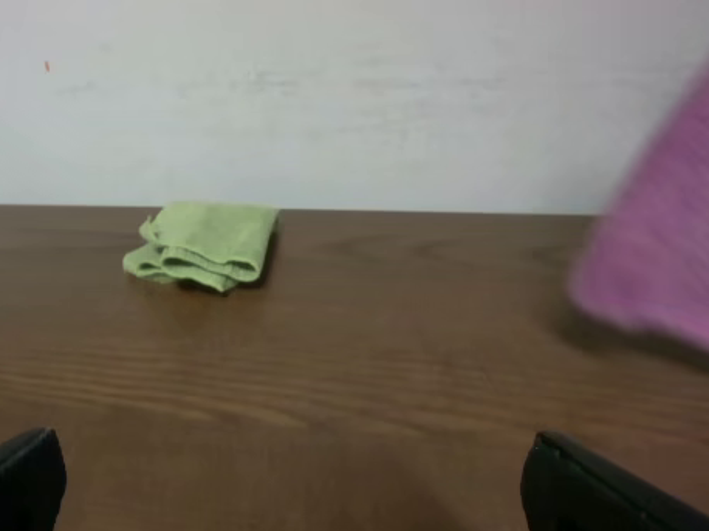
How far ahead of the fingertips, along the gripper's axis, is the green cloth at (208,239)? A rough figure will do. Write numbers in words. Thirty-eight centimetres.
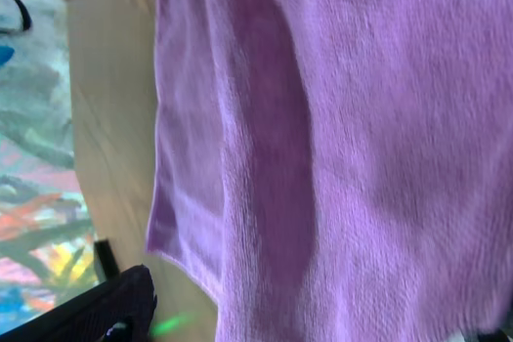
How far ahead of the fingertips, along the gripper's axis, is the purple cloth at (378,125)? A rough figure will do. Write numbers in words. Four centimetres.
